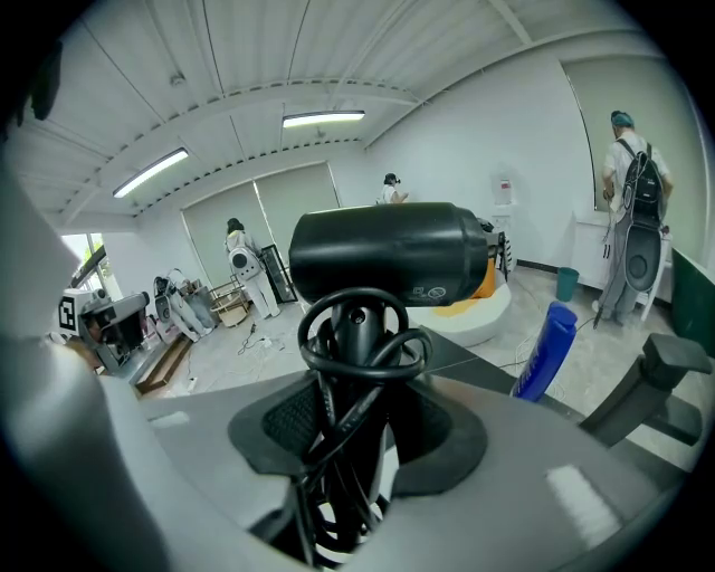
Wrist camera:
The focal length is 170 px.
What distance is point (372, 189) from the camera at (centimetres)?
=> Maybe 394.8 centimetres.
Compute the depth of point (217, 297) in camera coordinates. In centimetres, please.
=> 293.8 centimetres from the camera.
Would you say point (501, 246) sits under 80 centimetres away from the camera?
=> No
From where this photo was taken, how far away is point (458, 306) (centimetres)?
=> Maybe 127.3 centimetres.
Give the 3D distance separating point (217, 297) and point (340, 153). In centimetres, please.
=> Just about 421.8 centimetres.
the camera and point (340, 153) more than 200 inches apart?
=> No
